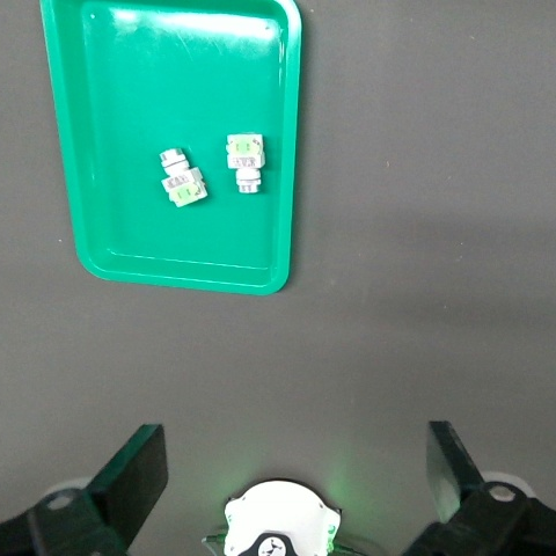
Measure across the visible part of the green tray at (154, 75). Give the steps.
True size ~ 26.4 cm
Opposite edges: (61, 147), (294, 147)
Size in the image = 294 - 61 = 233 px
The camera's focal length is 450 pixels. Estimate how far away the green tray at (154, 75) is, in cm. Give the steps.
Depth = focal length * true size / size in the image = 450 * 26.4 / 233 = 51.0 cm
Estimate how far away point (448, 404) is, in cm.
63.4
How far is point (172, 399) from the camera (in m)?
0.661
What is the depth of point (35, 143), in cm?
53.0
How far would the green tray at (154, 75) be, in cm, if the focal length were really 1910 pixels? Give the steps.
Depth = focal length * true size / size in the image = 1910 * 26.4 / 233 = 216.4 cm
